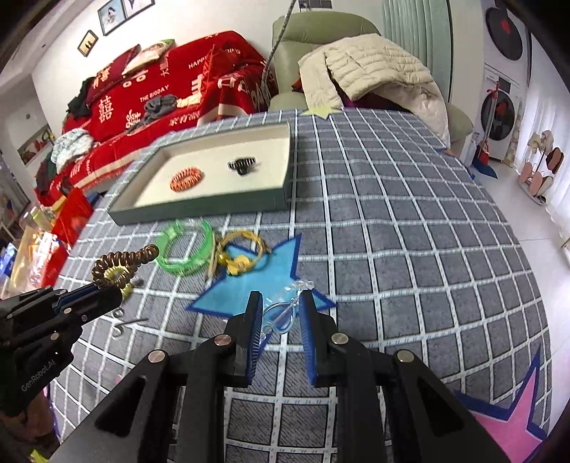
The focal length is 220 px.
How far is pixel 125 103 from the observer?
4.179ft

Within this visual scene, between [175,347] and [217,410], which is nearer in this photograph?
[217,410]

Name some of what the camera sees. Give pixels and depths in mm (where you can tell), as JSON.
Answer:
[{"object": "blue star", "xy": [255, 281], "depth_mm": 201}, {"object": "clear bracelet", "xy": [281, 315]}]

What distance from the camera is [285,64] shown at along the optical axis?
3.065ft

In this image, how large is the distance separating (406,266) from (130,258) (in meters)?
0.24

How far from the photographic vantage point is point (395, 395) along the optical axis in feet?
0.17

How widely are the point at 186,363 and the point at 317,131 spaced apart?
429 millimetres

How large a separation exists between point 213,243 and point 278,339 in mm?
123

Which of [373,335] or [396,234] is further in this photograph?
[396,234]

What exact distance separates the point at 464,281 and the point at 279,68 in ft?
4.37

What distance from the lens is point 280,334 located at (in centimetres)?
16.6

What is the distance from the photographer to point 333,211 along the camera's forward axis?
0.797 ft

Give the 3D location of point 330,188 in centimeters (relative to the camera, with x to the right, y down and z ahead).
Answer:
(6.6, -7.0, 26.8)

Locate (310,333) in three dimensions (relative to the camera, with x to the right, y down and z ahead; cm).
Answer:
(1.3, 3.7, 8.5)

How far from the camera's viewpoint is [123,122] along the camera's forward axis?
1364mm

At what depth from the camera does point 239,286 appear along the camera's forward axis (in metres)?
0.20

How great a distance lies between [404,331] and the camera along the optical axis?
0.485 ft
